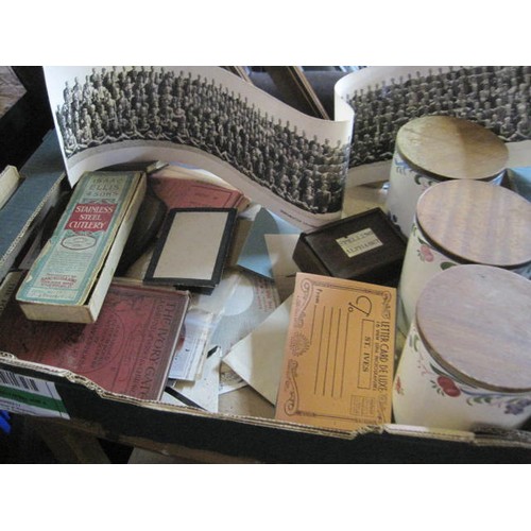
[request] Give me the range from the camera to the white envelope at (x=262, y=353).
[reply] 0.877 m.
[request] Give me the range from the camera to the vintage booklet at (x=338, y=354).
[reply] 0.823 m.
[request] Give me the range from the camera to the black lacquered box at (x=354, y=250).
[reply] 0.894 m.
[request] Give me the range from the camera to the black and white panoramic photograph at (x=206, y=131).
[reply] 0.967 m.
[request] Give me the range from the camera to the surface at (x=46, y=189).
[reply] 0.936 m.
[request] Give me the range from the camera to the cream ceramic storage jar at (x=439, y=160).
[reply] 0.849 m.
